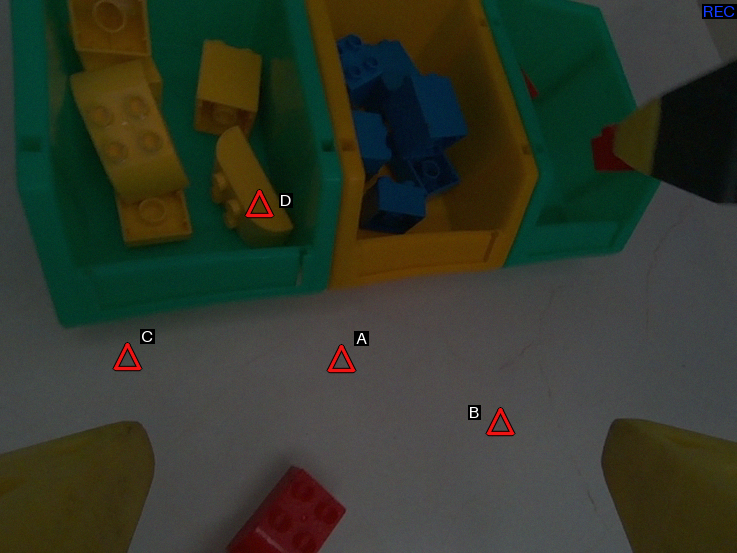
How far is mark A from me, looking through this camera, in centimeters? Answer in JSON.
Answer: {"value_cm": 26.3}
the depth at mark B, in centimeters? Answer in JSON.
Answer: {"value_cm": 29.5}
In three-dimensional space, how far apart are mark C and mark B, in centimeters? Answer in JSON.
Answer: {"value_cm": 22.4}
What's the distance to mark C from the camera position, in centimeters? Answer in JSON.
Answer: {"value_cm": 21.9}
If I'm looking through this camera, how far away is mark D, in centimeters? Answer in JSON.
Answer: {"value_cm": 23.2}
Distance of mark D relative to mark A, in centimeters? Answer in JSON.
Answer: {"value_cm": 9.9}
